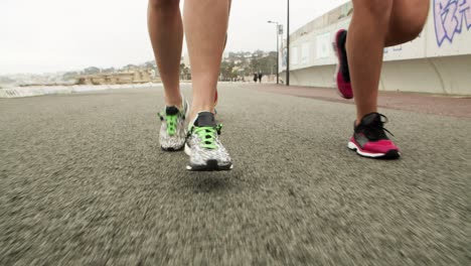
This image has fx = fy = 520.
If I'm looking through this camera, how far away is the black and pink running shoe @ (x=342, y=65)? Roughly is fine.
=> Around 1.7 meters.
What's the distance to pixel (x=157, y=36) from the camera position? Roughly is fine.
=> Approximately 1.6 meters.
Farther one, the silver running shoe @ (x=206, y=146) or the shoe sole @ (x=338, y=64)?
=> the shoe sole
Is it pixel (x=168, y=71) or pixel (x=197, y=1) that's farther from the camera?
=> Pixel (x=168, y=71) is further away.
